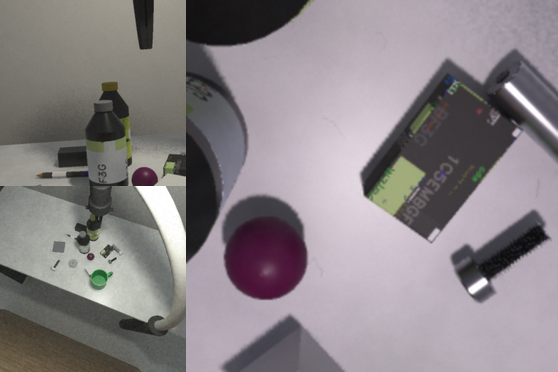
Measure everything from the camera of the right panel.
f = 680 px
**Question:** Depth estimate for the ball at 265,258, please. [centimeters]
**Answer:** 30.3

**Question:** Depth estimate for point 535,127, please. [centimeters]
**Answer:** 31.5

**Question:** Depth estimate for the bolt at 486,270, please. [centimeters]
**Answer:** 33.6

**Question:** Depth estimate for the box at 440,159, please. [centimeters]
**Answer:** 31.4

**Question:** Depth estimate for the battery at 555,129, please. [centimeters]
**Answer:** 31.4

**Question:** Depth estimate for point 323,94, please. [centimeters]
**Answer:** 32.4

